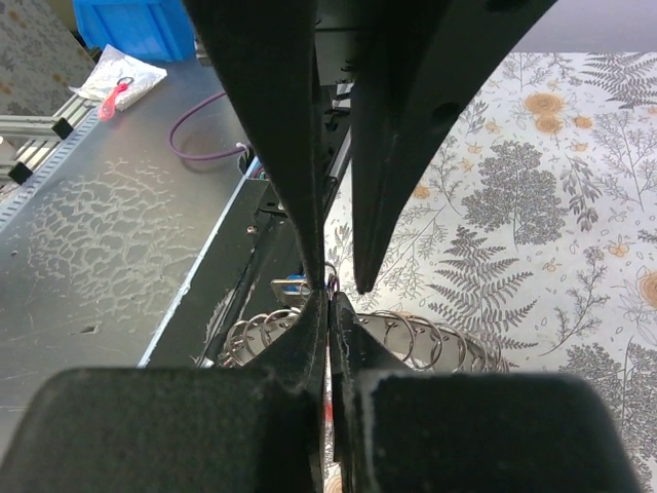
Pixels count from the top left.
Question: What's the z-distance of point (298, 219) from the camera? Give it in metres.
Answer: The depth is 0.120 metres.

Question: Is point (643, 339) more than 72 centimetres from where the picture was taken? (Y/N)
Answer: N

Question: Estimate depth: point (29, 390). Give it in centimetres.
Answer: It's roughly 41.6 centimetres from the lens.

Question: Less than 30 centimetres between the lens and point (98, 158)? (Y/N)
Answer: N

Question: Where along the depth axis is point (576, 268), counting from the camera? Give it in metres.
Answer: I'd say 0.383 metres.

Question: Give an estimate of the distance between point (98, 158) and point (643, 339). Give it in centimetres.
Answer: Somewhere around 73.3 centimetres.

